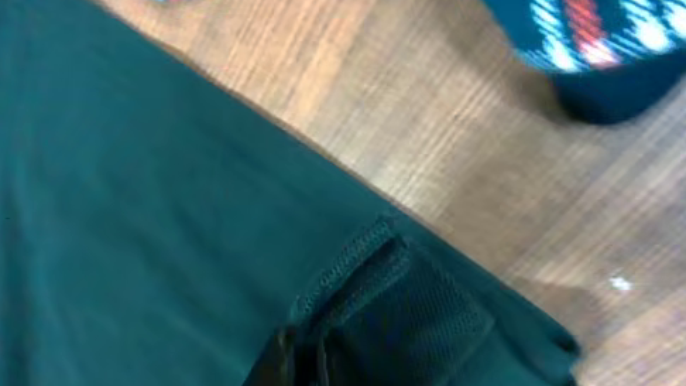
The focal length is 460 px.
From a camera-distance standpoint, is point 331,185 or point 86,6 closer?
point 331,185

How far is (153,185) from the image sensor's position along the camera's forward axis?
17.4cm

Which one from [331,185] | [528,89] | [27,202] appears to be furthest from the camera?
[27,202]

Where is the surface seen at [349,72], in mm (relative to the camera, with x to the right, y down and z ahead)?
(2, -36, 136)

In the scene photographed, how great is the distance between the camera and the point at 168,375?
183mm

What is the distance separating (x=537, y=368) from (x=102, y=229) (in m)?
0.17

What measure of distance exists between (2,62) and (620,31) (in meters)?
0.24

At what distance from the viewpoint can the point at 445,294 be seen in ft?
0.43

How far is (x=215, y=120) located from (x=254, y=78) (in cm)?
2.2

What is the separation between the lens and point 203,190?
0.541 ft

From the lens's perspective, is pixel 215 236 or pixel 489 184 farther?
pixel 215 236

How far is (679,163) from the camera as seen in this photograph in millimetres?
109

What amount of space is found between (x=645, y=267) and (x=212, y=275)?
134mm

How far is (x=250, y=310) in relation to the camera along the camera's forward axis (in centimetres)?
16.5

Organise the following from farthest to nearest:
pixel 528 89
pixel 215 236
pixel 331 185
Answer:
pixel 215 236 → pixel 331 185 → pixel 528 89

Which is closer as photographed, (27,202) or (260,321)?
(260,321)

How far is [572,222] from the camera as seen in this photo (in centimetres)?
12.0

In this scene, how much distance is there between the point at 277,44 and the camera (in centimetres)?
14.4

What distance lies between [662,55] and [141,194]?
0.17m

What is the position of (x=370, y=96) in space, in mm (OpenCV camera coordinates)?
(8, -28, 135)

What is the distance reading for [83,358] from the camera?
201 mm

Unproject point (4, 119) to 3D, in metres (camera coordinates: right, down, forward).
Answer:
(-0.160, -0.035, 0.205)

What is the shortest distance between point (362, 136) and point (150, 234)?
0.10 m
